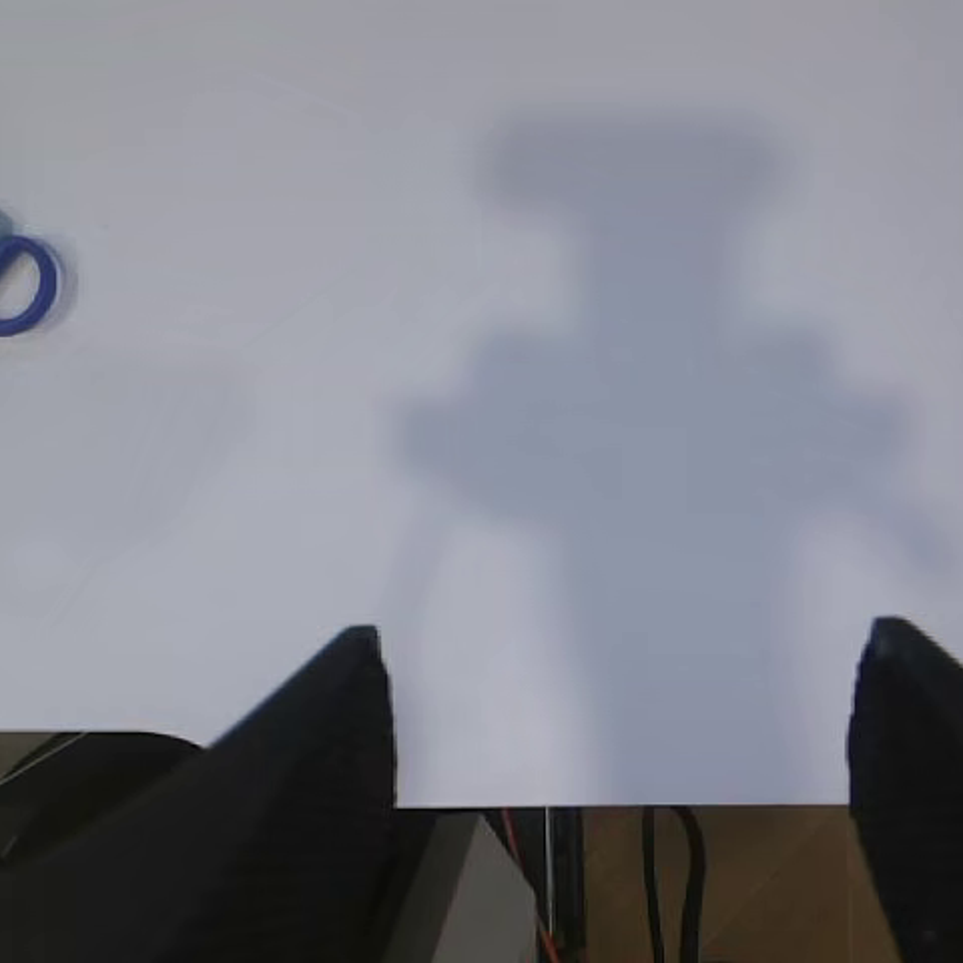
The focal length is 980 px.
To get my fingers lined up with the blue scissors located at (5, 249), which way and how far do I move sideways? 0.198 m left
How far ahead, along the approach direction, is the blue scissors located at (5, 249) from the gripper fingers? 0.232 m
